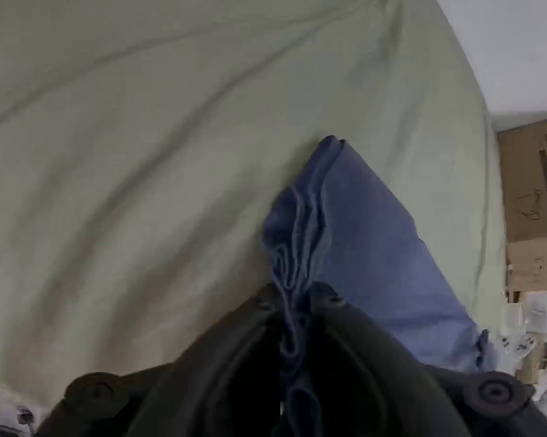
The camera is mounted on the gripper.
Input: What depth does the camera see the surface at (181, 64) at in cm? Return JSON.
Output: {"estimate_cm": 12}
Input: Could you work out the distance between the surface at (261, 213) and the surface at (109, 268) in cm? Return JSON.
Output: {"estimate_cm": 8}
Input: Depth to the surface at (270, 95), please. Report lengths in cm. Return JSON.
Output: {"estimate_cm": 16}
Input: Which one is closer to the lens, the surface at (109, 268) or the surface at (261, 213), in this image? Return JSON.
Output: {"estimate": "surface at (109, 268)"}
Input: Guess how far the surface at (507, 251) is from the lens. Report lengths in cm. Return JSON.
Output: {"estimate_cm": 76}
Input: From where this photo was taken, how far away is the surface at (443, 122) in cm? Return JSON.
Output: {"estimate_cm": 36}
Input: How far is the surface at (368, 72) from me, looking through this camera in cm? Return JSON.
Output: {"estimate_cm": 23}
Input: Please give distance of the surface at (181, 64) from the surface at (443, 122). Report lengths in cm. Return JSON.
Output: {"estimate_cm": 41}
